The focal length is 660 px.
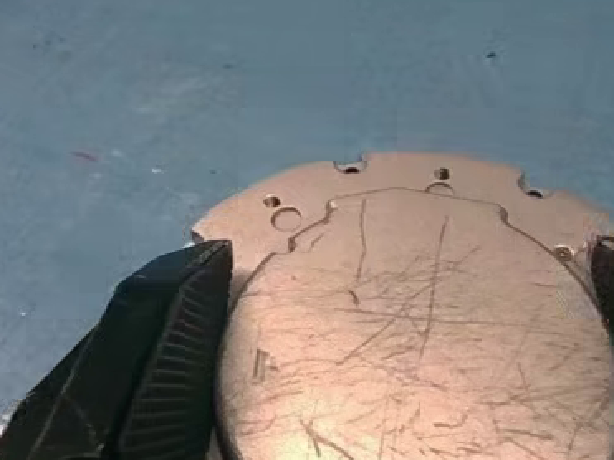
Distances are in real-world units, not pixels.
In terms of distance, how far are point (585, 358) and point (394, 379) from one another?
26 millimetres

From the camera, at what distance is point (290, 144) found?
0.20m

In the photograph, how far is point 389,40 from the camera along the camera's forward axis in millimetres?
219

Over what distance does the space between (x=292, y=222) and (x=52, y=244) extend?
9.9 cm

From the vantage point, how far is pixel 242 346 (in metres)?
0.10

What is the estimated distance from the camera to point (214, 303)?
0.09m

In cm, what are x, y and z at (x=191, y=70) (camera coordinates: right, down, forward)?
(-4.1, -5.6, 22.9)

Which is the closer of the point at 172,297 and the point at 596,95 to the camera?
the point at 172,297

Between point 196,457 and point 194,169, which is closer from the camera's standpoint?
point 196,457

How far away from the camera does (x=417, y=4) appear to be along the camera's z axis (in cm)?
23.1

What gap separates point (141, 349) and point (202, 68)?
172 millimetres

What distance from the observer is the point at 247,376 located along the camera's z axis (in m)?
0.09

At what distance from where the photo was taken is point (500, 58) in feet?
0.67

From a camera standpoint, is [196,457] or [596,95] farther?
[596,95]

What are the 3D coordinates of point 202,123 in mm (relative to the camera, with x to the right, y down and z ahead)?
(-33, -34, 209)

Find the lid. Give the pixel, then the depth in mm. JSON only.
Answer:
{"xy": [419, 354], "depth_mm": 91}

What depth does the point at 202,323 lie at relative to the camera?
89 millimetres

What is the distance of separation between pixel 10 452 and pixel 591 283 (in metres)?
0.08
